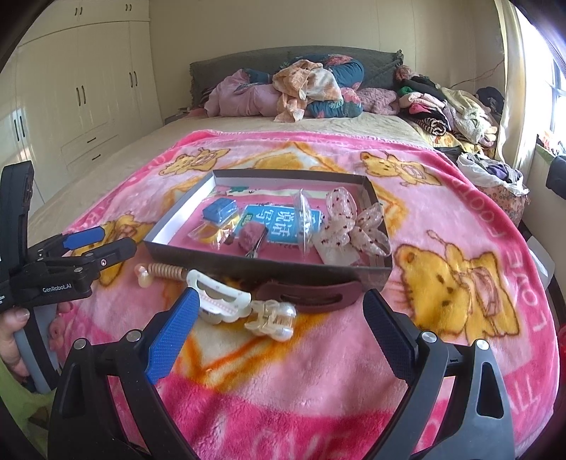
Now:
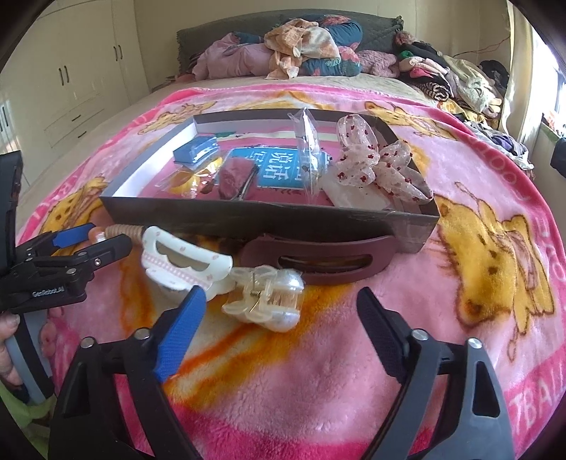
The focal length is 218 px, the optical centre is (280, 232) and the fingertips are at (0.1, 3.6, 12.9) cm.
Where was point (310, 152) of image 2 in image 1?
[304, 223]
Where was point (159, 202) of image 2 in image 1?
[194, 252]
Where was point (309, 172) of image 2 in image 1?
[303, 236]
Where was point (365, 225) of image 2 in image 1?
[339, 275]
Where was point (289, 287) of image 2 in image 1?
[286, 313]
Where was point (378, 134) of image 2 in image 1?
[358, 201]
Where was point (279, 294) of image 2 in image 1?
[280, 317]
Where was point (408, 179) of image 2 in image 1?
[373, 240]
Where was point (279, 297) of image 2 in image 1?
[280, 319]
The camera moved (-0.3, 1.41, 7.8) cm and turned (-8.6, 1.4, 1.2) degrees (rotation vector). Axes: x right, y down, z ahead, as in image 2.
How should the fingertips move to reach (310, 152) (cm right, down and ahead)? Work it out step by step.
Match in image 1: (304, 223)
Lens distortion: too large to triangulate
Estimated depth ≈ 15.4 cm
Right of the camera ≈ 2.2 cm
Down from the camera ≈ -5.9 cm
Offset = (right, down, depth) − fingertips = (2.2, -5.9, 15.4) − (0.1, 3.6, 12.9) = (2.1, -9.5, 2.5) cm
If I closed now, would that point be between the fingertips? no
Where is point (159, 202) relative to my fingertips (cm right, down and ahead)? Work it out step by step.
Match in image 1: (194, 252)
Lens distortion: too large to triangulate
Estimated depth ≈ 14.7 cm
Right of the camera ≈ -9.3 cm
Down from the camera ≈ -2.2 cm
Offset = (right, down, depth) − fingertips = (-9.3, -2.2, 14.7) − (0.1, 3.6, 12.9) = (-9.4, -5.8, 1.8) cm
If I closed now, would that point be between the fingertips? no
